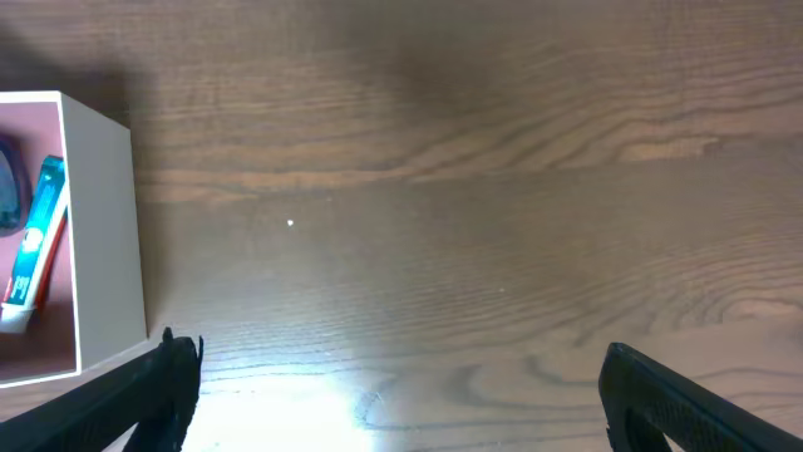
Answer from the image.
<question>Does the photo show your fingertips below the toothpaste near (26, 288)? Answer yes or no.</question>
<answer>yes</answer>
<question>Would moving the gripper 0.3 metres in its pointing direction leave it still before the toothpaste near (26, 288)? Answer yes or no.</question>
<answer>no</answer>
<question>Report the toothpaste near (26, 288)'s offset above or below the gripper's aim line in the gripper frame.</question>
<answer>4.3 inches down</answer>
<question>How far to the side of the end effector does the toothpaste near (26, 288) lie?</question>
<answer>11.7 inches left</answer>
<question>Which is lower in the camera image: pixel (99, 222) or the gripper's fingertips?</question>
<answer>the gripper's fingertips</answer>
